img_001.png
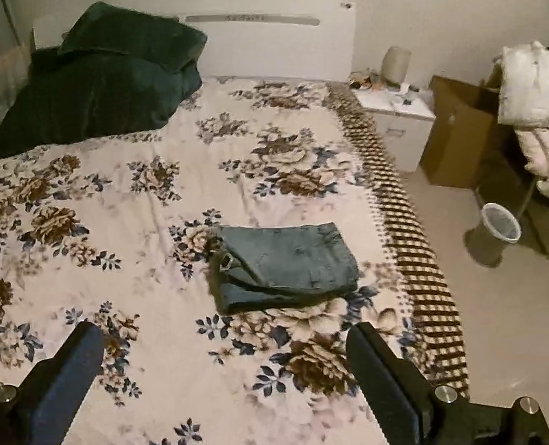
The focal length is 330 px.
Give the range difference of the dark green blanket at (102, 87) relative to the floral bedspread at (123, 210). The dark green blanket at (102, 87) is more remote from the camera than the floral bedspread at (123, 210) by 20.9cm.
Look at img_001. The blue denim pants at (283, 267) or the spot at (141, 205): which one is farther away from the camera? As for the blue denim pants at (283, 267) and the spot at (141, 205), the farther away is the spot at (141, 205).
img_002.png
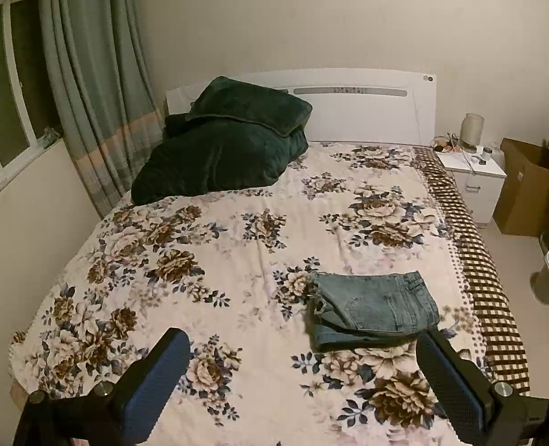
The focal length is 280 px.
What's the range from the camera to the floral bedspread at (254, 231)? The camera is separated from the floral bedspread at (254, 231) by 104.3cm.
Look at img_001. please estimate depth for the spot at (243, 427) The spot at (243, 427) has a depth from the camera of 55.2cm.
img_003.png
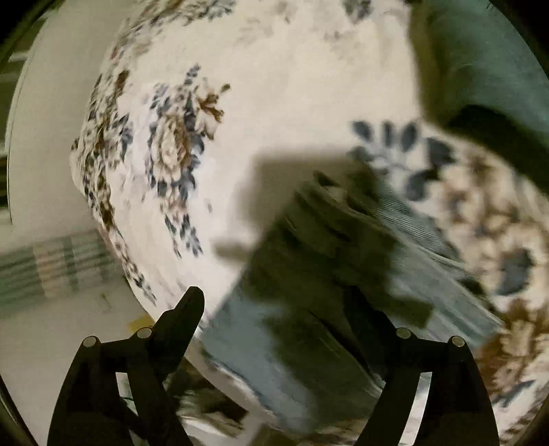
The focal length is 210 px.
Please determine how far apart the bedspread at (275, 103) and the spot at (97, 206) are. The direct distance between the bedspread at (275, 103) and the spot at (97, 206) works out to 63.1cm.
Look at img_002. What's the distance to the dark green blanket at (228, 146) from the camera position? The dark green blanket at (228, 146) is at a depth of 129.8cm.
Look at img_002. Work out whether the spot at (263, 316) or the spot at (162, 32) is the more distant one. Between the spot at (263, 316) and the spot at (162, 32), the object deeper in the scene is the spot at (162, 32).
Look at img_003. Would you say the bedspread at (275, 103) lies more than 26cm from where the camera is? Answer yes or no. no
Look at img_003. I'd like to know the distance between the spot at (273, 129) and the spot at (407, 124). In the real scene, the spot at (273, 129) and the spot at (407, 124) are separated by 9.2cm, point to point.
